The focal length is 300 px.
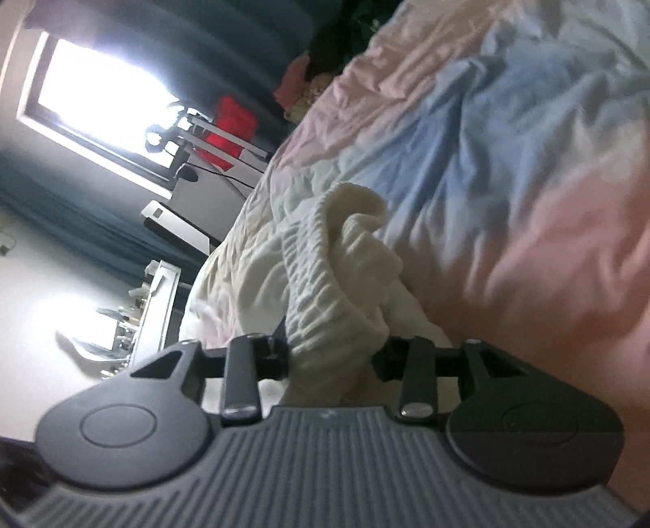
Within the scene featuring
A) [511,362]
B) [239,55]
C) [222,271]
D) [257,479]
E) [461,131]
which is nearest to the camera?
[257,479]

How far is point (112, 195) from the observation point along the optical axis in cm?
160.8

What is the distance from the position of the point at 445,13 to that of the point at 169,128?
111.7 cm

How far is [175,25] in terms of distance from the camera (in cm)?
102.9

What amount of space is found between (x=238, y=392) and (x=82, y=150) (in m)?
2.215

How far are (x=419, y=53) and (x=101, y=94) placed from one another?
1.916m

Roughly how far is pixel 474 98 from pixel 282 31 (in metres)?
1.397

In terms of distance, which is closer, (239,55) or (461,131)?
(461,131)

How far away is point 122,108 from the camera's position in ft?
4.400

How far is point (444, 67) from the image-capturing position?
298mm

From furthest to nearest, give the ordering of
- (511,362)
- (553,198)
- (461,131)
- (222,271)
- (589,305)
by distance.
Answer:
(222,271) → (461,131) → (553,198) → (589,305) → (511,362)

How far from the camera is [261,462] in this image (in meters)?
0.046

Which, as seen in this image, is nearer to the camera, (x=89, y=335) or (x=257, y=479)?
(x=257, y=479)

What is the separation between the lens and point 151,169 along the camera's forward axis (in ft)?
5.496

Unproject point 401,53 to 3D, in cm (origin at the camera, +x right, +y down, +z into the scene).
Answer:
(10.9, -32.2, 38.4)

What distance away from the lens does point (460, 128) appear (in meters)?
0.247

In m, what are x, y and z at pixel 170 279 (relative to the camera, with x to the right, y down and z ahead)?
(-1.044, 0.128, 1.752)

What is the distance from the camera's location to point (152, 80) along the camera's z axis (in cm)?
118.3

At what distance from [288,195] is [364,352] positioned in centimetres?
42.8

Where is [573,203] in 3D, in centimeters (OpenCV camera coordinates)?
(14.6, -3.4, 13.7)

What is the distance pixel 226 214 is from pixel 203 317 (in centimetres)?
140.4

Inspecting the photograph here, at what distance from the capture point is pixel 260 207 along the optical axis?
1.893 feet

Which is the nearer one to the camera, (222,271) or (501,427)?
(501,427)
